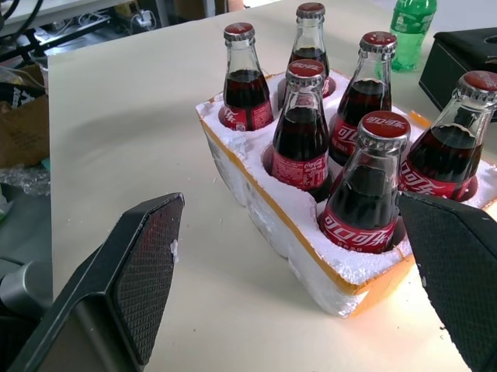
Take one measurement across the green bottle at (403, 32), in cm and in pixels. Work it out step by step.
True size ≈ 5.6 cm
Endpoints: (390, 30), (424, 37)
Size in the image = √((424 − 390)² + (37 − 30)²) = 35 px
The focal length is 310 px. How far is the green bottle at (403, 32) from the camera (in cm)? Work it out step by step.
Depth = focal length × true size / size in the image = 310 × 5.6 / 35 = 49.6 cm
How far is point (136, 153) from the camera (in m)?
0.441
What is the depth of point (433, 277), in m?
0.082
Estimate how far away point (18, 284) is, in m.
0.409
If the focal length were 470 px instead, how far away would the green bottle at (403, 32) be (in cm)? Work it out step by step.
Depth = focal length × true size / size in the image = 470 × 5.6 / 35 = 75.2 cm
